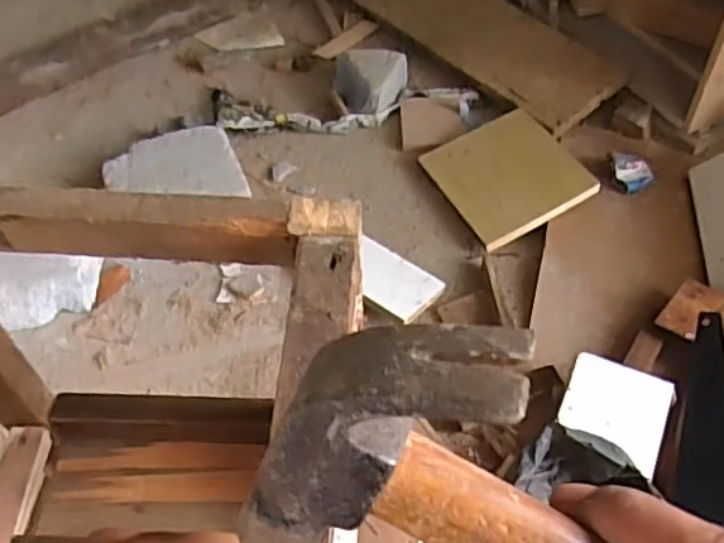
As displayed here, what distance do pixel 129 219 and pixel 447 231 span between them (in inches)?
31.34

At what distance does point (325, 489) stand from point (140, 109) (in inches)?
50.07

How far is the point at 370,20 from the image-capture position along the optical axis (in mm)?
1452

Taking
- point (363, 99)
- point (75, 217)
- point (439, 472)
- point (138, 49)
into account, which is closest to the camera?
point (439, 472)

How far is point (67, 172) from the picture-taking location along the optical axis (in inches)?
49.42

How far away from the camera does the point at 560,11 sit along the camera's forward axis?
4.608ft

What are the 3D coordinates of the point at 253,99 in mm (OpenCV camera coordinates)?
(-196, -311, 1332)

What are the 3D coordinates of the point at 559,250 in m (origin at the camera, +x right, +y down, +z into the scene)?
(0.286, -0.030, 1.036)

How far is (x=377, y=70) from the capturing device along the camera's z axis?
4.157ft

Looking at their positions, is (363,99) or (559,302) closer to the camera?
(559,302)

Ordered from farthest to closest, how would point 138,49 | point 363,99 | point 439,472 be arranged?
point 138,49
point 363,99
point 439,472

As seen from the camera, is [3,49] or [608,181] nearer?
[608,181]

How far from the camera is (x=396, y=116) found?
1277mm

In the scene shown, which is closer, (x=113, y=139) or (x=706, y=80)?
(x=706, y=80)

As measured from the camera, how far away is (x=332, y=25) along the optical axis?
1461mm

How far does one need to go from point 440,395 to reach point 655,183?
1.105 m

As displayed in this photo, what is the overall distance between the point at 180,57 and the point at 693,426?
3.619ft

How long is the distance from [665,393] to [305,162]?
2.224 feet

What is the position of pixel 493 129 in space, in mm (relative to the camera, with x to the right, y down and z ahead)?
(220, -236, 1209)

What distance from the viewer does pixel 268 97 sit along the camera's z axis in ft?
4.357

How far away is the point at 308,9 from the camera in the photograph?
1500 millimetres

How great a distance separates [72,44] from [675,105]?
3.617 ft

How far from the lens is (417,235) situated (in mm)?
1097
